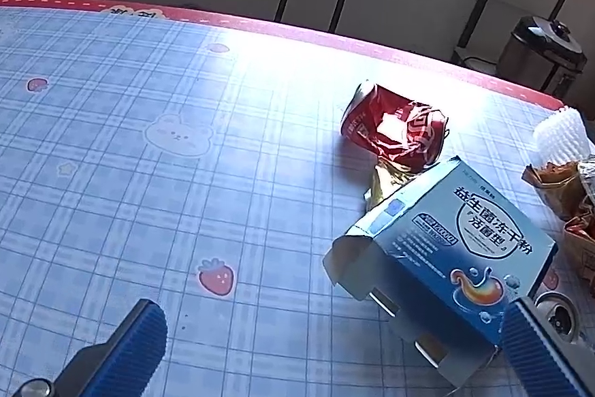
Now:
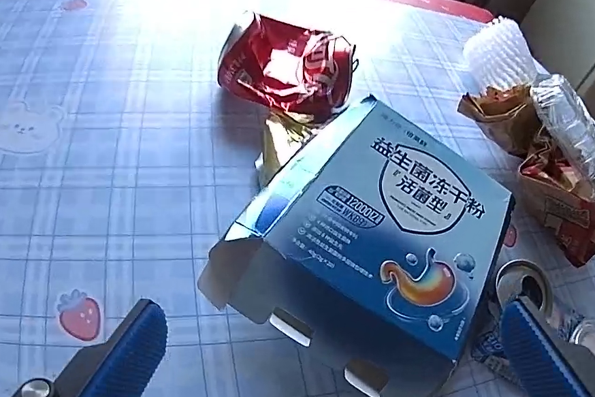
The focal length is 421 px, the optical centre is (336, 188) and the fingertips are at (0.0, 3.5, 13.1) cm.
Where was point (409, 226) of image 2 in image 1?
[475, 250]
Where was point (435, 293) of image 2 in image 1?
[488, 297]
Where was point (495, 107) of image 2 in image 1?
[551, 177]
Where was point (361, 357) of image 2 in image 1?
[429, 334]
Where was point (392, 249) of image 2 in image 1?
[461, 263]
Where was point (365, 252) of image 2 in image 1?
[442, 261]
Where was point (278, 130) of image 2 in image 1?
[384, 174]
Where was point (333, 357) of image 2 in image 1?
[408, 330]
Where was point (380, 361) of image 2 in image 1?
[442, 339]
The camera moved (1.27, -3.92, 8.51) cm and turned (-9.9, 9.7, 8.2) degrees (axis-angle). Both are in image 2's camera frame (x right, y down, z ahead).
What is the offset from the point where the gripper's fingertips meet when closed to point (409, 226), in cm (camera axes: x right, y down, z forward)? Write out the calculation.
Match in image 1: (475, 250)
Lens distortion: small
Corrected for the turn = (475, 250) rotated by (9.9, -9.7, -8.2) degrees = (401, 161)
Disparity in y = 161 - 226 = -65 px
Pixels from centre = 161 - 188 = -27 px
Depth = (focal length * move down - pixels from centre * move ahead) / disparity = (421 * (-3.92) - (-27) * 8.51) / (-65) = (-1650.32 - (-229.77)) / (-65) = -1420.55 / (-65) = 21.9 cm
Right of the camera = (x - centre x) * depth / focal length = (409 - 336) * 21.9 / 421 = 3.8 cm
Down from the camera = (y - centre y) * depth / focal length = (226 - 188) * 21.9 / 421 = 2.0 cm
Offset = (right, down, depth) - fingertips = (3.8, 2.0, 21.9) - (0.0, 3.5, 13.1) = (3.8, -1.5, 8.8) cm
Between the fingers? no
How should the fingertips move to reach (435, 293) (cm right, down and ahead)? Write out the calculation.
Match in image 1: (488, 297)
Lens distortion: noticeable, but triangulation still works here
Corrected for the turn = (488, 297) rotated by (9.9, -9.7, -8.2) degrees = (417, 203)
Disparity in y = 203 - 293 = -90 px
Pixels from centre = 203 - 188 = 15 px
Depth = (focal length * move down - pixels from centre * move ahead) / disparity = (421 * (-3.92) - 15 * 8.51) / (-90) = (-1650.32 - 127.65) / (-90) = -1777.97 / (-90) = 19.8 cm
Right of the camera ~ 4.9 cm
Down from the camera ~ 5.2 cm
Offset = (right, down, depth) - fingertips = (4.9, 5.2, 19.8) - (0.0, 3.5, 13.1) = (4.9, 1.7, 6.7) cm
Between the fingers? no
